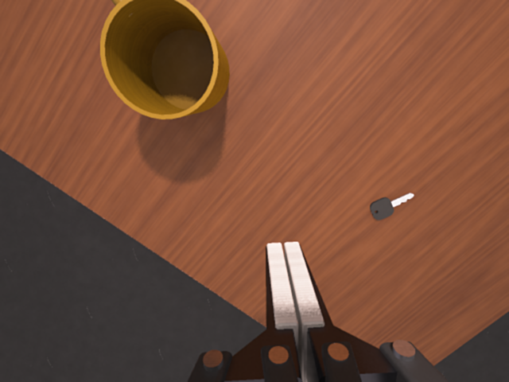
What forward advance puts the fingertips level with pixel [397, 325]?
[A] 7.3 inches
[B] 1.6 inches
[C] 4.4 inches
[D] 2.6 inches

[A] 7.3 inches

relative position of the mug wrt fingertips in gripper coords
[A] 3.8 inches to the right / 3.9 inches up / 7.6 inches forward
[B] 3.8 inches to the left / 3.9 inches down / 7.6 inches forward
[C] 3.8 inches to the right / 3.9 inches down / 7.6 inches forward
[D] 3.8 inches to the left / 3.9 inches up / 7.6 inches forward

[D] 3.8 inches to the left / 3.9 inches up / 7.6 inches forward

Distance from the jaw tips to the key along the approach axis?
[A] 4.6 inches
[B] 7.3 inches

[B] 7.3 inches

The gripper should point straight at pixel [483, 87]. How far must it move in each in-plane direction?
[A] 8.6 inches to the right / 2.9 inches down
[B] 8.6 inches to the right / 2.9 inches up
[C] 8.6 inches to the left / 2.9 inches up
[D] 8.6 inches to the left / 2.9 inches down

[B] 8.6 inches to the right / 2.9 inches up

